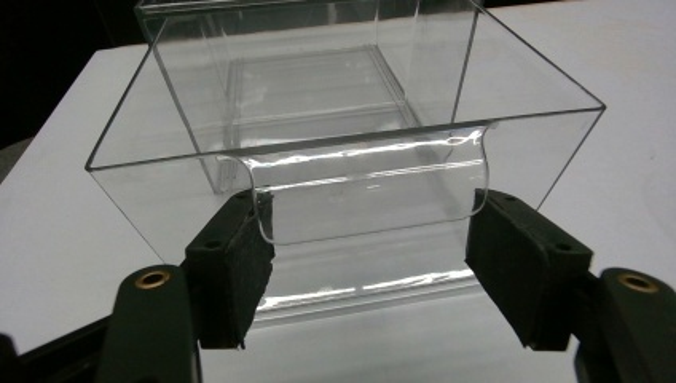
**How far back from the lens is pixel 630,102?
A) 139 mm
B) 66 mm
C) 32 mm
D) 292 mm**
D)

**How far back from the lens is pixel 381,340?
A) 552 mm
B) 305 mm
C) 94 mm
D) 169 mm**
D)

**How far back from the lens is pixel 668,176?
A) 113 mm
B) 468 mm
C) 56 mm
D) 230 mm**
D)

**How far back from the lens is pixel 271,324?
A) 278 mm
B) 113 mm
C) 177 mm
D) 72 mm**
C)

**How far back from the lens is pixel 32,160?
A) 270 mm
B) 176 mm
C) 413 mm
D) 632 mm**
A)

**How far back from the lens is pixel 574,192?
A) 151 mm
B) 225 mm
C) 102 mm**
B)

